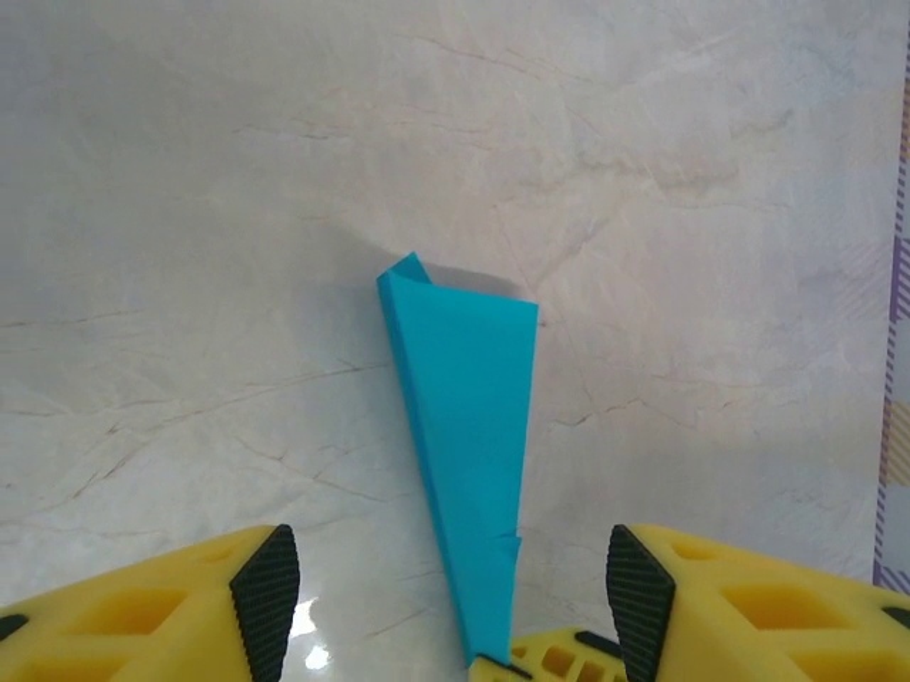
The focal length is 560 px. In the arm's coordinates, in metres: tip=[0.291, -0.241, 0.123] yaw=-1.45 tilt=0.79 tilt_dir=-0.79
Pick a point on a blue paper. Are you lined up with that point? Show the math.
Blue paper: pixel (462, 344)
Going straight down, the gripper lands at: (240, 456)
Offset right in the image ≈ 0.084 m
Offset up in the image ≈ 0.034 m
Image right, in the arm's axes = (cos(yaw), sin(yaw)) = (cos(-1.45), sin(-1.45)) = (0.121, -0.993)
Image up, in the arm's axes = (-sin(yaw), cos(yaw)) = (0.993, 0.121)
Move = offset right × image right + offset up × image up = 0.084 × (0.121, -0.993) + 0.034 × (0.993, 0.121) = (0.044, -0.079) m
Goal = tip + move = (0.291, -0.241) + (0.044, -0.079) = (0.335, -0.320) m
Length of the move = √(0.044² + (-0.079)²) = 0.090 m
Lined up (within 0.02 m)? 0.090 ≥ 0.02, so no
